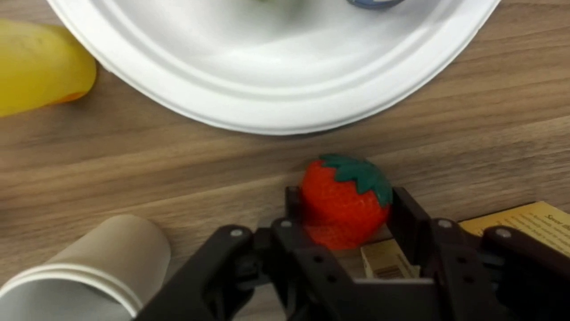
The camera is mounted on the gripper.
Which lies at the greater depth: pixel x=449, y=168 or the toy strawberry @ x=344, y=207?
Between pixel x=449, y=168 and the toy strawberry @ x=344, y=207, the one lying at greater depth is pixel x=449, y=168.

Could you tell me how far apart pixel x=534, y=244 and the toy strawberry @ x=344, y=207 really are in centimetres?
Measured in 3D, the distance from pixel x=534, y=244 to the toy strawberry @ x=344, y=207 is 6.8 cm.

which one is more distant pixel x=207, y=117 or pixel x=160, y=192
Of pixel x=207, y=117 and pixel x=160, y=192, the one farther from the camera is pixel x=160, y=192.

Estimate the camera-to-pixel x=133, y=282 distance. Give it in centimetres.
Pixel x=133, y=282 sits 13.6 cm from the camera.

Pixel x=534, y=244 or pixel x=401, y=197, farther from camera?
In terms of distance to the camera, between pixel x=534, y=244 and pixel x=401, y=197 the larger belongs to pixel x=401, y=197.

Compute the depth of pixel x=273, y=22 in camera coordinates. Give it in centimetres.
The z-distance from the camera to pixel x=273, y=22 is 15.7 cm.

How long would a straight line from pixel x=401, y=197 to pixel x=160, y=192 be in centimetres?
A straight line from pixel x=401, y=197 to pixel x=160, y=192 would be 12.7 cm long.

